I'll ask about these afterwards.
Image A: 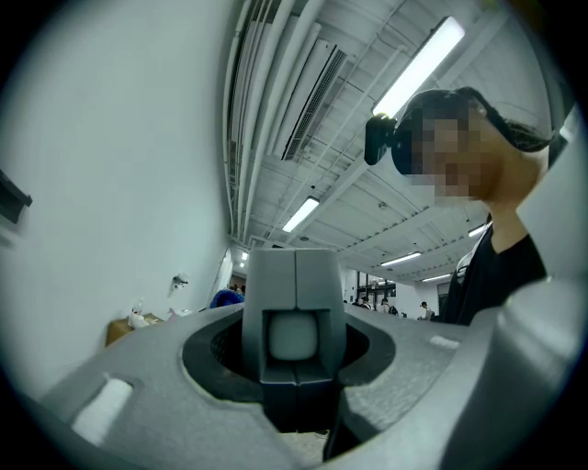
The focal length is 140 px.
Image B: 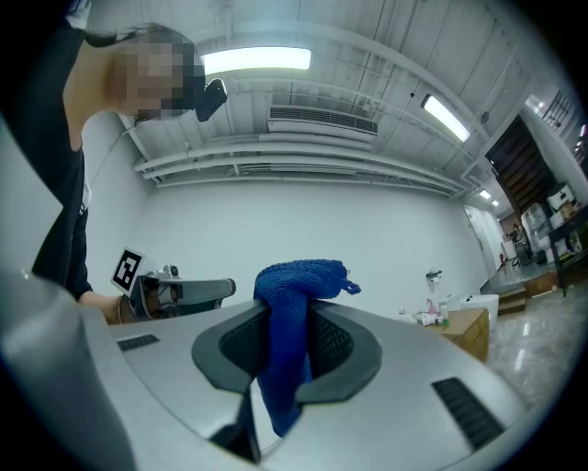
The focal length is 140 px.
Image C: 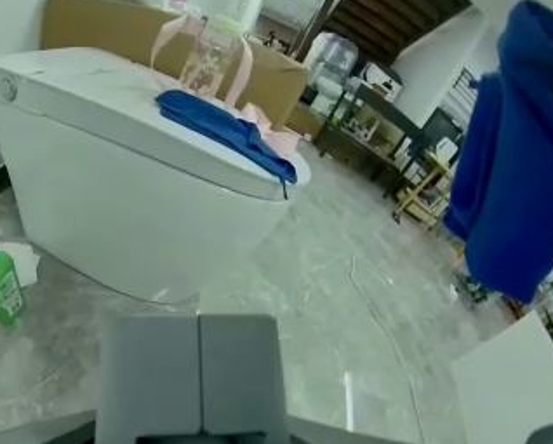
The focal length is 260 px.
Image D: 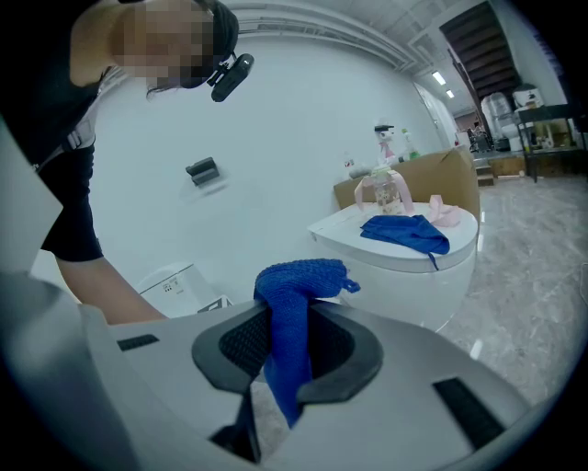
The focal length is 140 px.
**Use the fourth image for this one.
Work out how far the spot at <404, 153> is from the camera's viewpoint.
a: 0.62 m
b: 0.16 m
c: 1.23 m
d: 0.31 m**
a

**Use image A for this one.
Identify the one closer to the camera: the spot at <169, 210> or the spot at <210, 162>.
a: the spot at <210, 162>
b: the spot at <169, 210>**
b

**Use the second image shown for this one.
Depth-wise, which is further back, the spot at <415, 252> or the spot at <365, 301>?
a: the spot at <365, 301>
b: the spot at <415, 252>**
b

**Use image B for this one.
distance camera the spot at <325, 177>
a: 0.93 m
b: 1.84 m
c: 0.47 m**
b

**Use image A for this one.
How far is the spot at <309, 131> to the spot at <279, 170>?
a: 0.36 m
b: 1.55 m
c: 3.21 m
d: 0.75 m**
d

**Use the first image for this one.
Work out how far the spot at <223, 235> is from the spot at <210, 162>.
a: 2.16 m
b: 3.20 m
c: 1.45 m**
a

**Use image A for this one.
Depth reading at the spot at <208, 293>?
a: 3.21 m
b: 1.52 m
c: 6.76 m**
a

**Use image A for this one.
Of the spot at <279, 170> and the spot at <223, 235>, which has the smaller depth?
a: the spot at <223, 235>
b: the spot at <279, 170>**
b

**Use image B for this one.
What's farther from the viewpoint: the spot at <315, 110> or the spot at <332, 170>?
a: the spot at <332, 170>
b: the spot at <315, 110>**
a

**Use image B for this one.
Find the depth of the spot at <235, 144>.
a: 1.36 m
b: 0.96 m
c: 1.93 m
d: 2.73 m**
a

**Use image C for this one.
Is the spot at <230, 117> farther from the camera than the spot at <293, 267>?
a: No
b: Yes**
a

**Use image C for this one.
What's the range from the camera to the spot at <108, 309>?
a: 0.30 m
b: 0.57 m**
b

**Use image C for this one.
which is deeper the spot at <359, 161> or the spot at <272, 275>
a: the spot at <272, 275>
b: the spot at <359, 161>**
b

